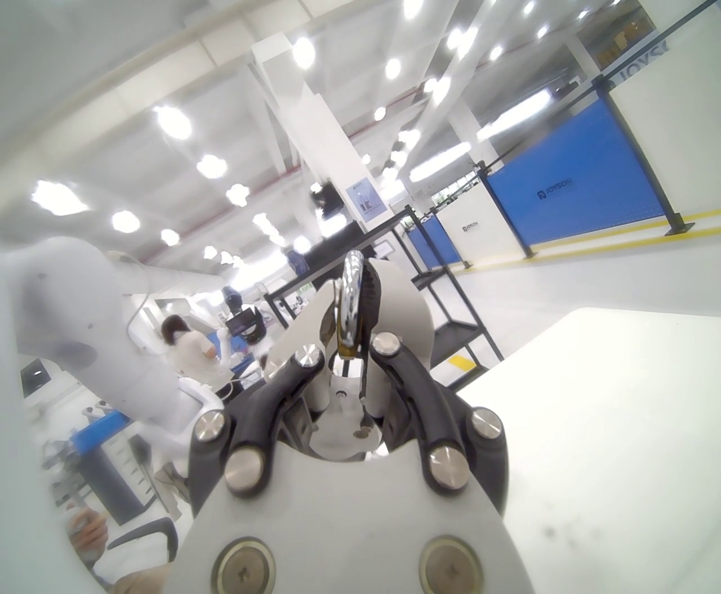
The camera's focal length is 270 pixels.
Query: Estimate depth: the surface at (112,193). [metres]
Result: It's about 3.98 m away.
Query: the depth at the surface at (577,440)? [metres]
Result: The camera is 0.35 m from the surface at (577,440).
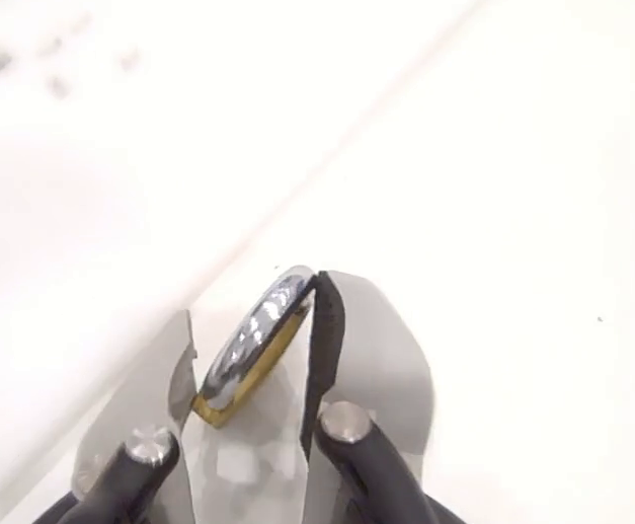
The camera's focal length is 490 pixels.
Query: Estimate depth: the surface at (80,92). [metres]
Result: It's about 0.17 m away.
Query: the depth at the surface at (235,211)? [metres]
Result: The camera is 0.17 m from the surface at (235,211).
